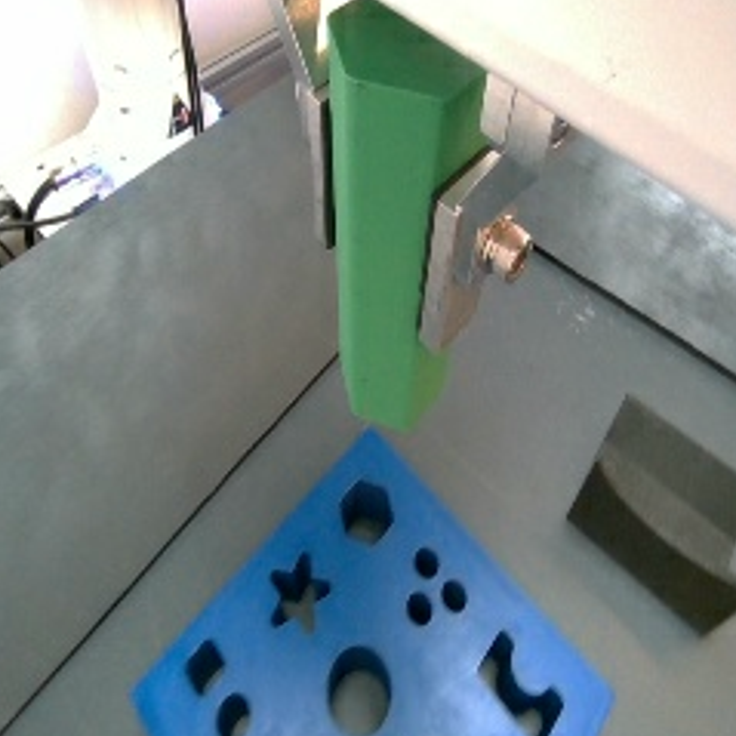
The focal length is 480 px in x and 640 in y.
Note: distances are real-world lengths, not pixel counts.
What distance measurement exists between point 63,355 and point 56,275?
4.6cm

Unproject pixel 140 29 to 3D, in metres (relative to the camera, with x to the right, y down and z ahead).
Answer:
(-0.229, -0.256, 0.477)

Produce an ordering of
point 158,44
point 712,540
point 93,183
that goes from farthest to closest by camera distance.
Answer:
point 93,183, point 158,44, point 712,540

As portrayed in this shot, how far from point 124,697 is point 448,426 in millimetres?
320

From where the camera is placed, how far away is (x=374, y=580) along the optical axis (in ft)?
1.150

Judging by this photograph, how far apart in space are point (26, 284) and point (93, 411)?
0.085m

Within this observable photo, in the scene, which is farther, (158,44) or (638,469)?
(158,44)

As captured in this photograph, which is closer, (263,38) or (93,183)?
(93,183)

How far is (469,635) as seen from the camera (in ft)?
1.091

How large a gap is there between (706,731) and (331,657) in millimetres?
275

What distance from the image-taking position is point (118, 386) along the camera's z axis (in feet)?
1.270

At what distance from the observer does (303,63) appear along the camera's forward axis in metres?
0.129

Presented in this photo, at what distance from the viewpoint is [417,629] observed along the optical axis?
33.4 centimetres

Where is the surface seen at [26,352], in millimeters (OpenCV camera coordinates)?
(-254, -9, 350)

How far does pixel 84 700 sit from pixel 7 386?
0.184 metres

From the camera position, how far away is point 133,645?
0.372 meters

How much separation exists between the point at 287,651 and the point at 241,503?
0.437 ft

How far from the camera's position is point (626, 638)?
0.380 m

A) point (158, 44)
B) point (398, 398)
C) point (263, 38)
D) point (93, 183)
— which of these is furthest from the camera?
point (263, 38)

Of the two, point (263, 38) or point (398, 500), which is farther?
point (263, 38)

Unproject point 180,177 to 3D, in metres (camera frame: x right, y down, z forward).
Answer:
(-0.164, -0.125, 0.418)

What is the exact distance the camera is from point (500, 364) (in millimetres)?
513

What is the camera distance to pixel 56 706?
1.152 feet
